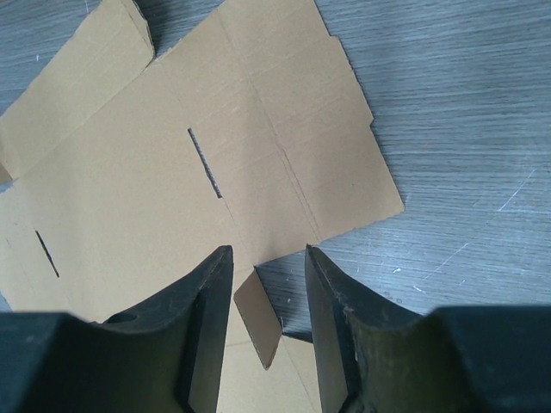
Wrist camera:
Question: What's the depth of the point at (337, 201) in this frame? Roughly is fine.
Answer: I'd say 9 in.

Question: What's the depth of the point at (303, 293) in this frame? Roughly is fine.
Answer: I'd say 10 in.

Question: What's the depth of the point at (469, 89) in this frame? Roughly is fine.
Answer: I'd say 7 in.

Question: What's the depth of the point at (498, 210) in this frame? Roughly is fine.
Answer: I'd say 8 in.

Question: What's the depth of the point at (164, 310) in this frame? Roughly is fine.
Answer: I'd say 3 in.

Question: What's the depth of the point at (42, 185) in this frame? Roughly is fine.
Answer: I'd say 14 in.

